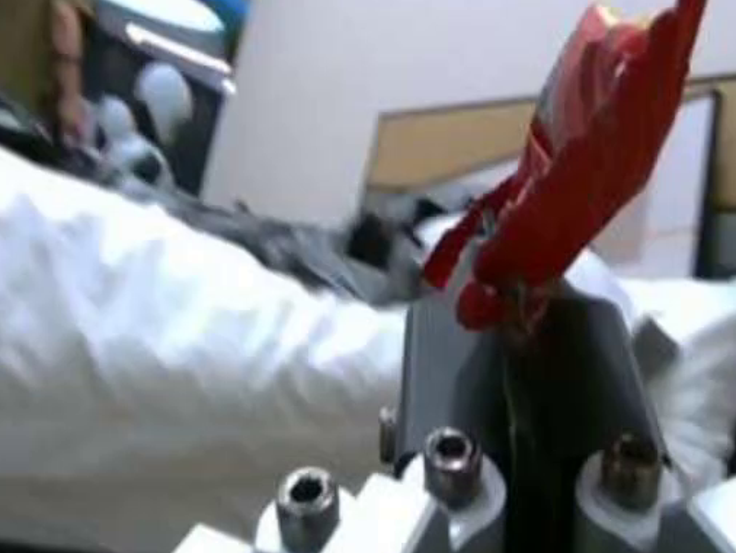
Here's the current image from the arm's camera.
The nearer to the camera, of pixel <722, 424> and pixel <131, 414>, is pixel <131, 414>.
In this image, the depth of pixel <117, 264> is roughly 24.7 in.
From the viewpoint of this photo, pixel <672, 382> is 44.2 in away.
